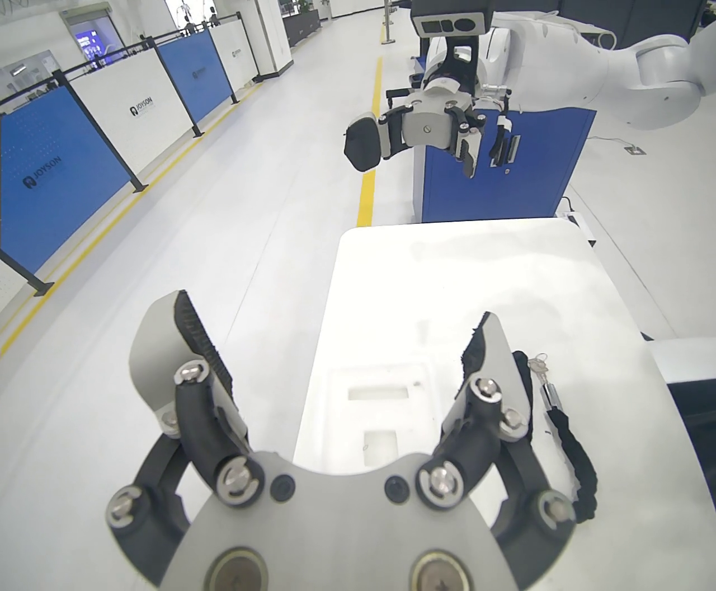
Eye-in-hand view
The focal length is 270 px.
| camera depth of the spot at x=314, y=384 | 46cm |
| distance from camera to the glossy white floor seen at x=268, y=167 | 256cm |
| est. distance the spot at x=196, y=59 to the spot at x=272, y=99 | 113cm |
| the spot at x=241, y=243 distance from lens | 186cm |
| farther target (the spot at x=272, y=99, the spot at x=106, y=79) | The spot at x=272, y=99 |
| sensor-to-spot at x=372, y=28 distance | 585cm |
| estimated depth of the spot at x=196, y=59 | 346cm |
| camera depth of the spot at x=359, y=15 | 641cm |
